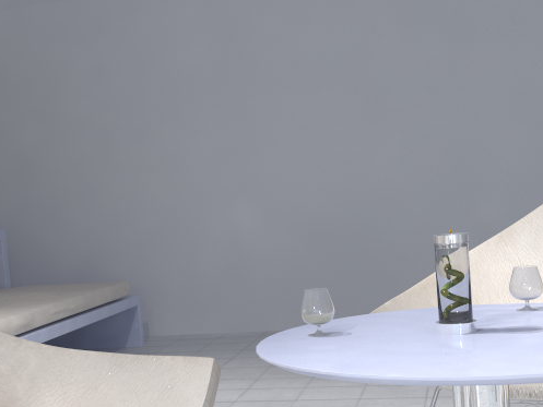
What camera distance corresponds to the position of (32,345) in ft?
7.27

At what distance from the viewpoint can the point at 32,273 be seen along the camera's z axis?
6129 mm

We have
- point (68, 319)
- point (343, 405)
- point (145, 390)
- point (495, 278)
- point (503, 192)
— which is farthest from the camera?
point (503, 192)

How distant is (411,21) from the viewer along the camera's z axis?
18.5ft

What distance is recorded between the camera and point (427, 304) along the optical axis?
295 centimetres

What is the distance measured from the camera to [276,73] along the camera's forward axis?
19.0 feet

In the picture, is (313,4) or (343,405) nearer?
(343,405)

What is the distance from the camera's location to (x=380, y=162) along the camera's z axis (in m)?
5.70

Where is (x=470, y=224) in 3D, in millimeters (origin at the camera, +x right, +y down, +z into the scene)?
(1112, 123, 5617)

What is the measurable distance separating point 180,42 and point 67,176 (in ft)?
3.60

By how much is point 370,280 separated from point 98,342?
5.37ft

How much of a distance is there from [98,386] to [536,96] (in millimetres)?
3964

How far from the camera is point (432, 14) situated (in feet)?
18.5

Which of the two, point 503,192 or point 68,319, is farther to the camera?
point 503,192

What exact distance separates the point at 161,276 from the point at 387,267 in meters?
1.38

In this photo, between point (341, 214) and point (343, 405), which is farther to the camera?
point (341, 214)

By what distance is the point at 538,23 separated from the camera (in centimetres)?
553

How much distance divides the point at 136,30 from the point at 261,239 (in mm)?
1493

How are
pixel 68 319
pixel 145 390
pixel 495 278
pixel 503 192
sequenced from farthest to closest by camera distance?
pixel 503 192
pixel 68 319
pixel 495 278
pixel 145 390

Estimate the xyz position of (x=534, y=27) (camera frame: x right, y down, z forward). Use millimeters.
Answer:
(1415, -945, 5533)

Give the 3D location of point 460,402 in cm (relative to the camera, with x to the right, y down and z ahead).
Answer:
(35, 37, 182)

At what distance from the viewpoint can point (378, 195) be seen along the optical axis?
18.7ft

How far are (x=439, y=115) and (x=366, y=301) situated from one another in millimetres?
1139
